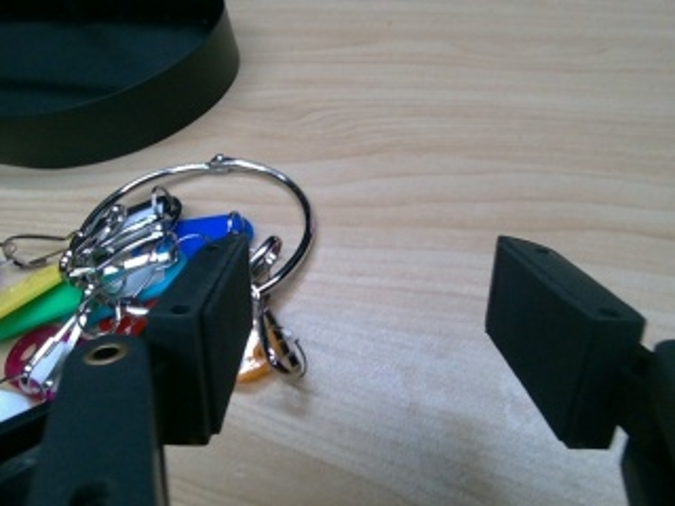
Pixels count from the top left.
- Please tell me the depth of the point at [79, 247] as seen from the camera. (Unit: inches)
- 6.4 inches
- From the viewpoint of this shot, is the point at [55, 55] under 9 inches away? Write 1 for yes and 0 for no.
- 0
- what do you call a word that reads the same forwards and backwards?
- It's called a palindrome, like "level".
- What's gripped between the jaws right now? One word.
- Nothing
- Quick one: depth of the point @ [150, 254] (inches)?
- 6.3 inches
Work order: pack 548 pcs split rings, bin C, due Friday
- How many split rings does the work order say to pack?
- The work order says to pack 548 pcs.
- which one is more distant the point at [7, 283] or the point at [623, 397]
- the point at [7, 283]
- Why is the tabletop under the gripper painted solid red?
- It isn't red; the tabletop is a light wood-grain surface.
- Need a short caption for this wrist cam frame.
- Open gripper near colourful tags on a ring
